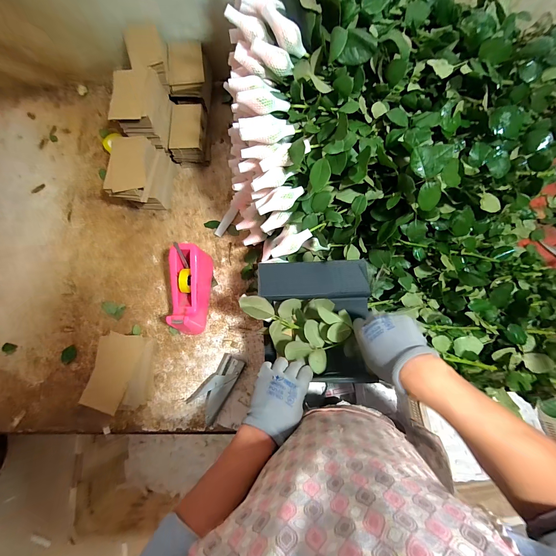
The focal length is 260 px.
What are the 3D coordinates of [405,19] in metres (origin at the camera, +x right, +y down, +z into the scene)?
(0.227, -0.462, 0.470)

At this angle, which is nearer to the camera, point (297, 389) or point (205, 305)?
point (297, 389)

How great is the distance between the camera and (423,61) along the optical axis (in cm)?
45.1

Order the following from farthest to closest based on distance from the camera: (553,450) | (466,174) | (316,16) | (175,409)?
(175,409) → (466,174) → (316,16) → (553,450)

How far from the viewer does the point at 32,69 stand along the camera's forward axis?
2.635ft

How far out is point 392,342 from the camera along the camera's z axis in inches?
14.42

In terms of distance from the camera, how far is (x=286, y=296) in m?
0.51

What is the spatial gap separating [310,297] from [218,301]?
26.3 cm

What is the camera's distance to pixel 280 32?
1.333 feet

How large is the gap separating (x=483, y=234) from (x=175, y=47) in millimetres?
913

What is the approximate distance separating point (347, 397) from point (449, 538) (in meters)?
0.42

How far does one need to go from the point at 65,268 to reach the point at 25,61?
64.9 centimetres

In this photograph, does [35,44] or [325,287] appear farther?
[35,44]

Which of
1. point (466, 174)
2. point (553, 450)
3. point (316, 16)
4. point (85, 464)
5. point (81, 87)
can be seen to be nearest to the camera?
point (553, 450)

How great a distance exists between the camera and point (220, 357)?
0.63 meters

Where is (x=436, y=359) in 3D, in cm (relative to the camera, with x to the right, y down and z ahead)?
(19.7, 10.2, 32.7)

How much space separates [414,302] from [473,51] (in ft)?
1.51

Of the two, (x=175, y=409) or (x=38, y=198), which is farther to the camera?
(x=38, y=198)

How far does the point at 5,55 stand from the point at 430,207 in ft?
4.06

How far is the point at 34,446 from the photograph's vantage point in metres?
1.27

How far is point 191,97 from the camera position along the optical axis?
73.7 cm

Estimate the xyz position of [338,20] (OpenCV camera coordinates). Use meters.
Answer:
(0.095, -0.400, 0.409)

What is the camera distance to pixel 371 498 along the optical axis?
0.731 ft
